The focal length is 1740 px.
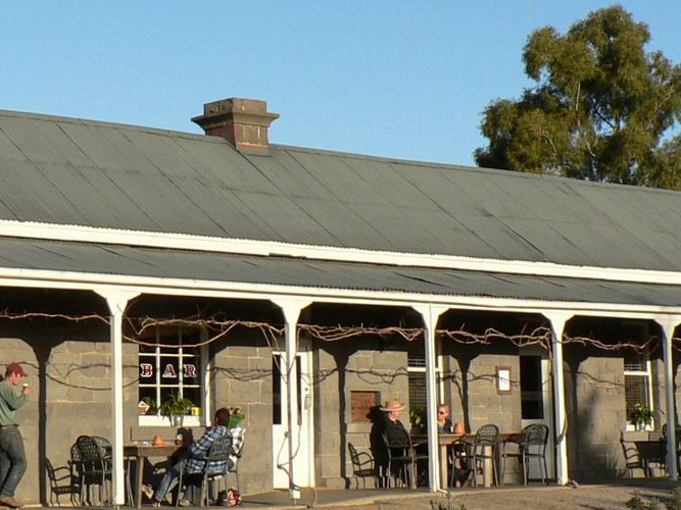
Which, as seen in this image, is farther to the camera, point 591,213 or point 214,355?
point 591,213

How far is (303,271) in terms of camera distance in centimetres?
1714

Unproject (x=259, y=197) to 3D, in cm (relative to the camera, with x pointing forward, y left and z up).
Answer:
(1926, 89, 64)

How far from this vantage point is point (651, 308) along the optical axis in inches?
743

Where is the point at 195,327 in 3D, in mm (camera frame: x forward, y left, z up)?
(17133, 1429, -720)

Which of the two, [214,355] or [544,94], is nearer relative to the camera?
[214,355]

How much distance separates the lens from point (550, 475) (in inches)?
786

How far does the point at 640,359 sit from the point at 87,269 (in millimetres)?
9222

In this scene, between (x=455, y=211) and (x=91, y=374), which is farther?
(x=455, y=211)

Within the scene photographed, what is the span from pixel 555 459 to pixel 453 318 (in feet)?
6.87

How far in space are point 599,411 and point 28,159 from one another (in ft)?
24.4

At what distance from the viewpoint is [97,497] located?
16088 mm

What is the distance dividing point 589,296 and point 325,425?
3227mm

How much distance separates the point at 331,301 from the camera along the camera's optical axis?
16.1 m

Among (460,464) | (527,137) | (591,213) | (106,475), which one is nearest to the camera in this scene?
(106,475)

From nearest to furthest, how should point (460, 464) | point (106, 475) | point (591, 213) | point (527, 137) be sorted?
point (106, 475) → point (460, 464) → point (591, 213) → point (527, 137)

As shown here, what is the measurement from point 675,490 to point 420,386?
3.67 meters

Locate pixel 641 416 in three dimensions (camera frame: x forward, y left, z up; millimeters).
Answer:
(21341, -3664, -1970)

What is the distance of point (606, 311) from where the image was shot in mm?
18482

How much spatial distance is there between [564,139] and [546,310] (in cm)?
2042

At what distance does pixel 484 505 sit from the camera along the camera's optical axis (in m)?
15.8

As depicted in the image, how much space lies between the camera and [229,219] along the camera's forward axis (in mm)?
18143

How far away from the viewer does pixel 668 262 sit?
72.7ft
